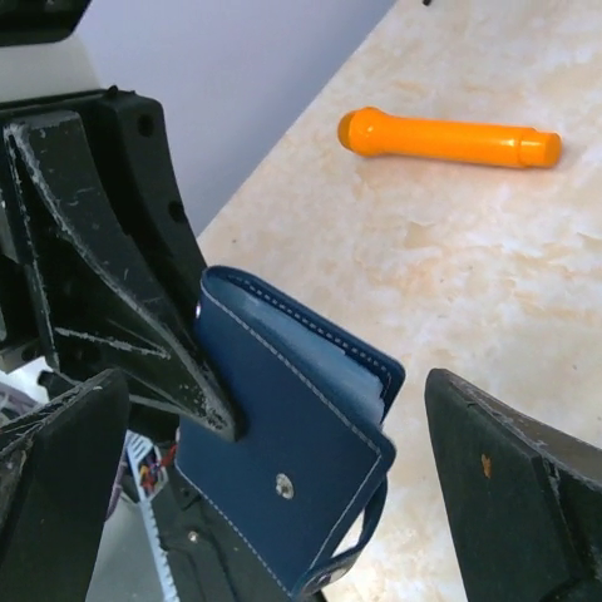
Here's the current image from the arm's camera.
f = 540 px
**Find: distance between gripper tips and the card holder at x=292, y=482. Measure in inches. Tell me briefly.**
1.7 in in a straight line.

**Find: distance between gripper tips and the orange tube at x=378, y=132. Measure in inches. Tell me briefly.**
16.9 in in a straight line.

